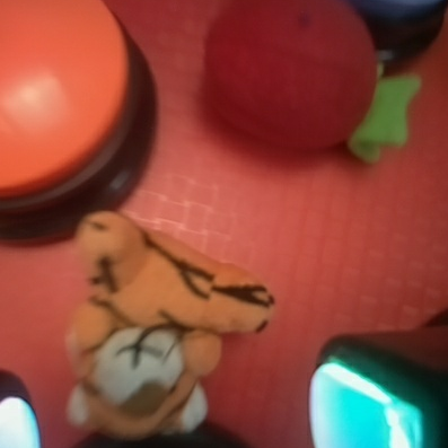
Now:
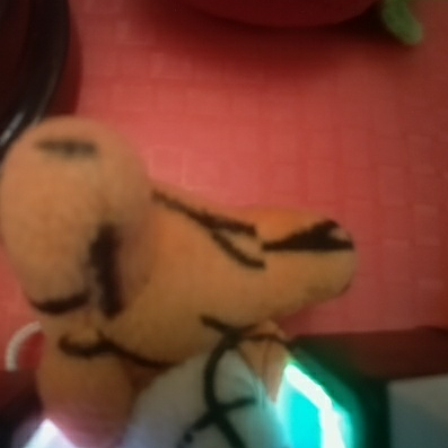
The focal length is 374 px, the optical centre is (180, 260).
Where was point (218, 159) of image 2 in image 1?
[226, 216]
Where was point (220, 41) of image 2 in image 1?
[244, 141]
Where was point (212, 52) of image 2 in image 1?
[237, 147]
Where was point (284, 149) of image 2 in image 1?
[269, 217]
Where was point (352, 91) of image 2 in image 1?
[321, 187]
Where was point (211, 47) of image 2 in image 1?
[237, 144]
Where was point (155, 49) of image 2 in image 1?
[202, 139]
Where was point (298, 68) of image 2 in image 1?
[289, 166]
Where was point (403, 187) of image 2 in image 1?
[339, 254]
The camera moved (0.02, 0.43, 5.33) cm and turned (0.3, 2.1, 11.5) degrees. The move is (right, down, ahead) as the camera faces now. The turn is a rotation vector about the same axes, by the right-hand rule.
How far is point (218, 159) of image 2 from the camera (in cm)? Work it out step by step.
Same point in image 1: (226, 216)
Lens distortion: small
Corrected for the turn = (226, 216) rotated by (-0.3, -2.1, -11.5) degrees = (203, 211)
Shift in y = 211 - 159 = 52 px
Pixels from centre = 211 - 260 = -49 px
Depth = (focal length * move down - pixels from centre * move ahead) / shift = (374 * 0.43 - (-49) * 5.33) / 52 = (160.82 - (-261.17)) / 52 = 421.99 / 52 = 8.1 cm
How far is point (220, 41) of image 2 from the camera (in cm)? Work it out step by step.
Same point in image 1: (244, 141)
Lens distortion: too large to triangulate
Depth by eye: about 8.4 cm
